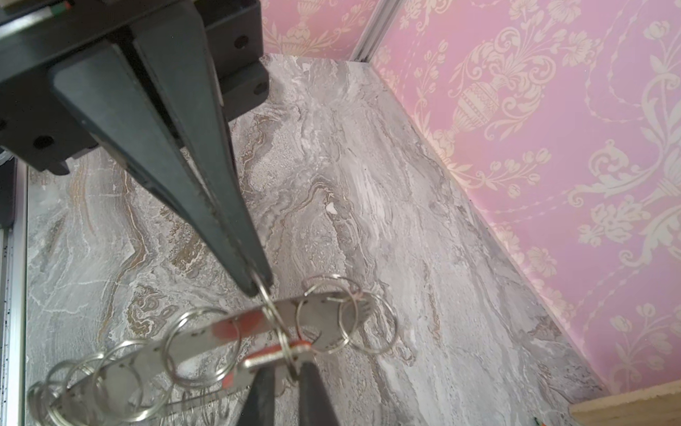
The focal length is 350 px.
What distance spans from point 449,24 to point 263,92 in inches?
28.51

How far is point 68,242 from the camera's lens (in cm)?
34.1

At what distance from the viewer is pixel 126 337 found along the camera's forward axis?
32.8 cm

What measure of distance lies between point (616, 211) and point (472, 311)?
0.834 feet

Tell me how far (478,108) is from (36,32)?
751 mm

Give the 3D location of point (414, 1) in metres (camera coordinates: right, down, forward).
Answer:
(0.163, -0.455, 0.809)

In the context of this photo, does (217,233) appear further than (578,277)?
No

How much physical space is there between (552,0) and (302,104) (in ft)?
1.444

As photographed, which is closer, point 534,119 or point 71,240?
point 71,240

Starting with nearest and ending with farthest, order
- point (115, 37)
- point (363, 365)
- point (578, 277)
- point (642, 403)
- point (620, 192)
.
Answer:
point (115, 37)
point (363, 365)
point (642, 403)
point (620, 192)
point (578, 277)

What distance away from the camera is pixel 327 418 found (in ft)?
0.251

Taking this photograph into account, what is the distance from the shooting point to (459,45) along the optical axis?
744mm

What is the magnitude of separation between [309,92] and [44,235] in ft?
1.687

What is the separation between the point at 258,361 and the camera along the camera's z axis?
0.334ft

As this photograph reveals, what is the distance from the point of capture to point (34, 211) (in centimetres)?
33.9

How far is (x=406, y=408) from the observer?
17.23 inches

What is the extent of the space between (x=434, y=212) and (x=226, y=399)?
46.0 cm

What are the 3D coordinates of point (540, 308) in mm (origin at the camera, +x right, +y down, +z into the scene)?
(318, 142, 653)

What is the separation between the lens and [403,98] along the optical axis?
0.870 meters

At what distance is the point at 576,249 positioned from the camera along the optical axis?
643mm

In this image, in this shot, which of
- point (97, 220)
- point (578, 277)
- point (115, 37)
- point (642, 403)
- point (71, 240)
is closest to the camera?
point (115, 37)

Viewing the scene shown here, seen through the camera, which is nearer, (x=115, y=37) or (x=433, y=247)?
(x=115, y=37)

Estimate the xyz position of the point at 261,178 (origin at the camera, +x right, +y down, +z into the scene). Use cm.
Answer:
(-12.2, -4.9, 51.9)
